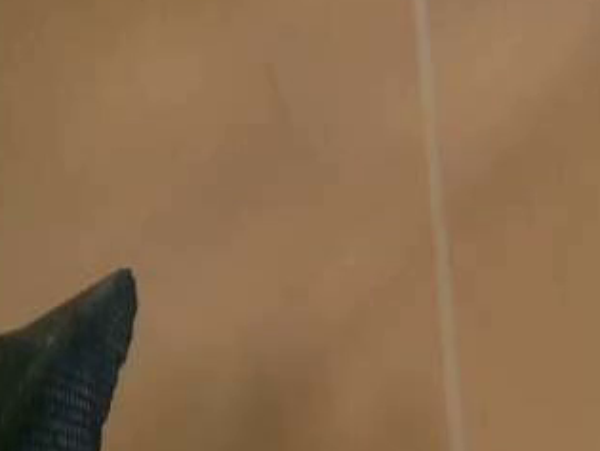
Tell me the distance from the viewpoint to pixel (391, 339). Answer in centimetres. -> about 32.7 centimetres
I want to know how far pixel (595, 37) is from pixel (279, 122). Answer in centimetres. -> about 24.0 centimetres
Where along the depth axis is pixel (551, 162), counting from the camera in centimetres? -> about 38.7 centimetres
